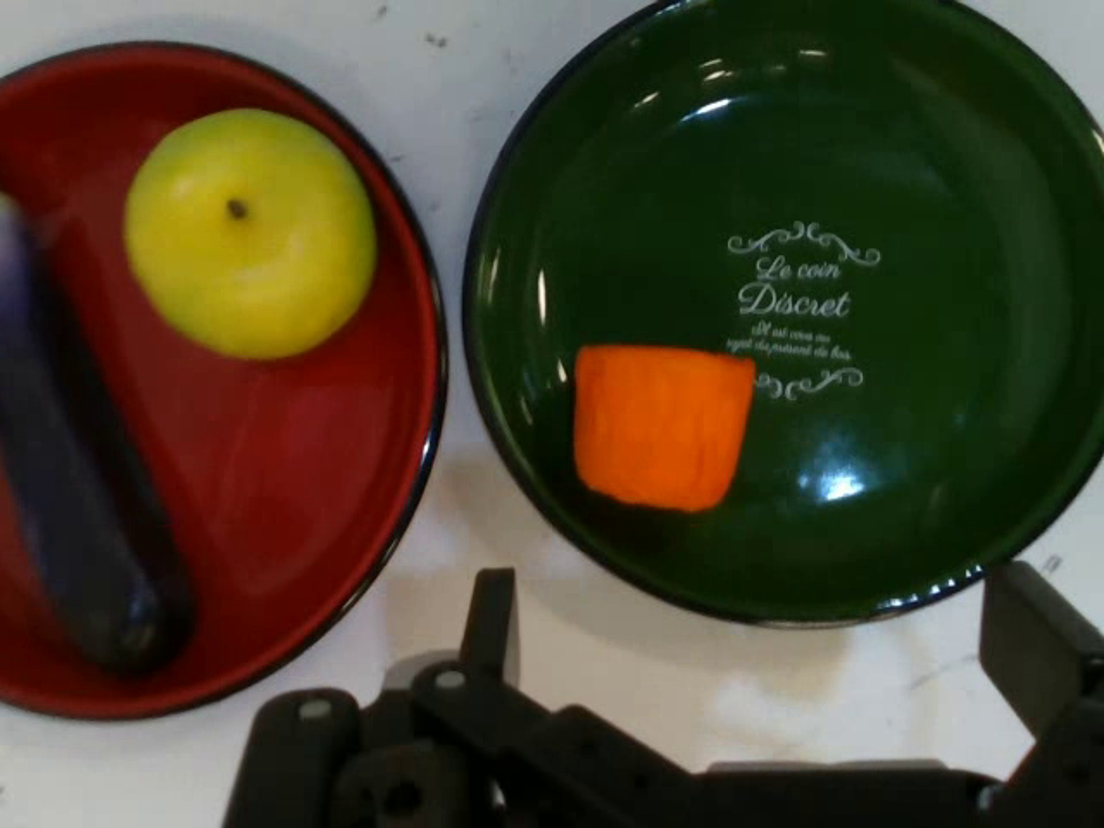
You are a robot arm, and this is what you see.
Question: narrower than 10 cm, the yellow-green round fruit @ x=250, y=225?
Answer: yes

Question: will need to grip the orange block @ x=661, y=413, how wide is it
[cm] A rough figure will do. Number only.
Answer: 5

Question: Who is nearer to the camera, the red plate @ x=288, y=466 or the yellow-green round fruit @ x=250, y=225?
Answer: yellow-green round fruit

